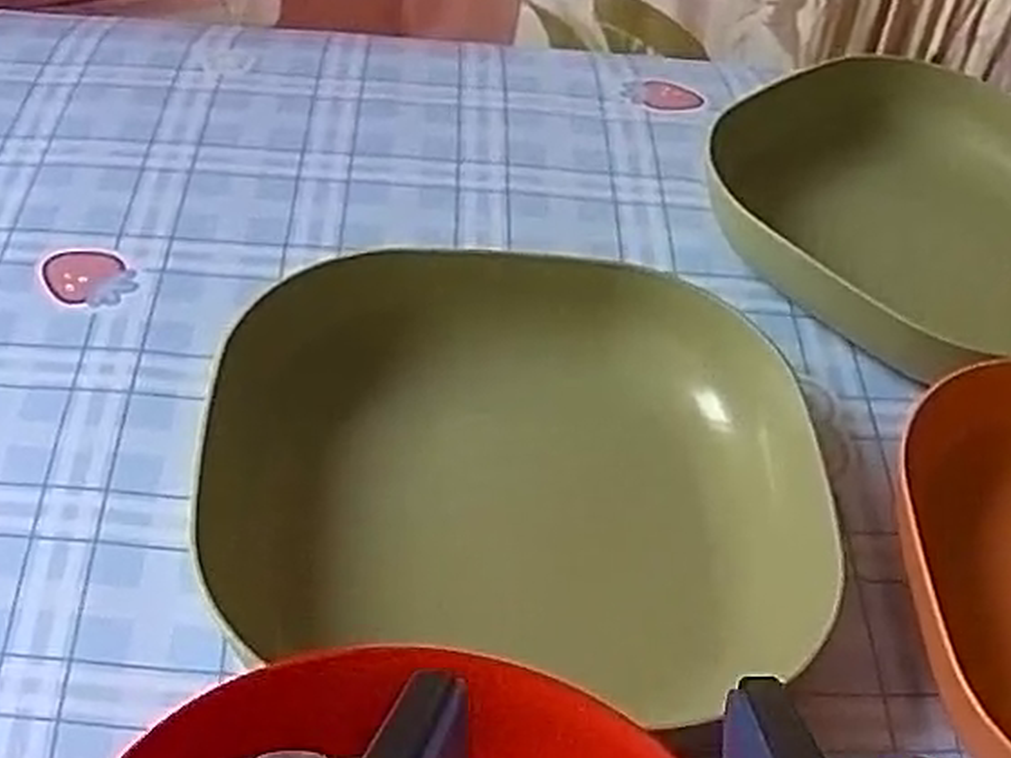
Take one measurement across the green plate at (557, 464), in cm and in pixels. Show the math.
True span ≈ 14.3 cm
Edge pixels: (207, 421), (836, 532)
Apparent span = √((836 - 207)² + (532 - 421)²) = 639 px
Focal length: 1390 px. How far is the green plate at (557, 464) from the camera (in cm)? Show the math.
Distance = focal length · true span / apparent span = 1390 · 14.3 / 639 = 31.1 cm
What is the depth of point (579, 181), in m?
0.439
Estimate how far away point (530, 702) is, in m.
0.226
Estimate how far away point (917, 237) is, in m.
0.428
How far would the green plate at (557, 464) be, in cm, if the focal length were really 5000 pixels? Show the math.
Distance = focal length · true span / apparent span = 5000 · 14.3 / 639 = 111.9 cm
